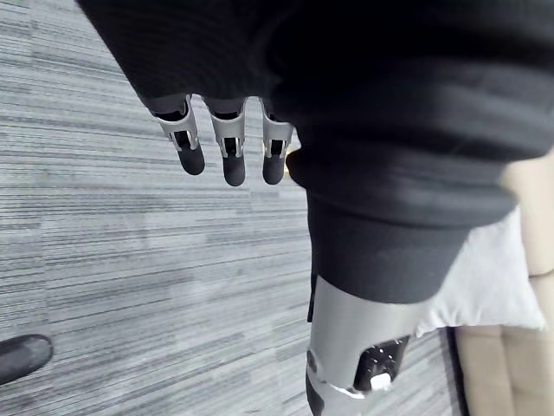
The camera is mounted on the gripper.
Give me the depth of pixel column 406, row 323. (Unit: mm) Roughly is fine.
About 66 mm
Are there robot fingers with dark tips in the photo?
Yes, robot fingers with dark tips can be seen near the top.
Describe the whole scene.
A robot's black and silver limb fills much of the view, with metal fingers that have dark tips beside it. Below is a floor with grey streaks, and on the right are a white cushion and something beige that looks like furniture. A dark rounded object pokes in at the left edge.
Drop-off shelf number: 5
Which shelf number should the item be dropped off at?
Shelf 5
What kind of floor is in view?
Grey streaked carpet
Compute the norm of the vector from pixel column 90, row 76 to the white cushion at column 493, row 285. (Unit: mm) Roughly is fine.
About 1337 mm
